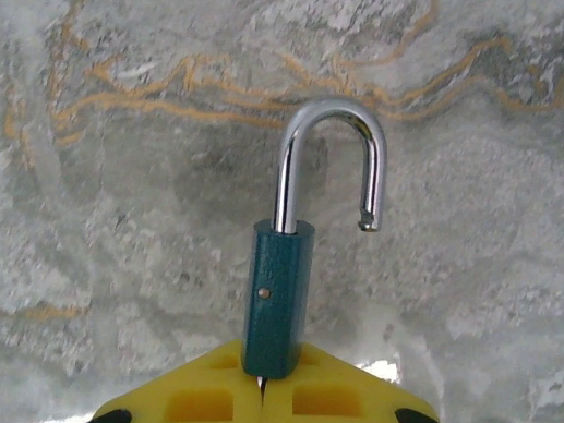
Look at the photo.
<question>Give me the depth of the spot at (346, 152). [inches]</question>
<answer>4.3</answer>
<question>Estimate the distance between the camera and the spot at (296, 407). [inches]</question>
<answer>2.9</answer>
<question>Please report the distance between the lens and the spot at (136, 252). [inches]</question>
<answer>4.3</answer>
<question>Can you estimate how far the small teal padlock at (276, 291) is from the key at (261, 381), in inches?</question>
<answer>0.7</answer>
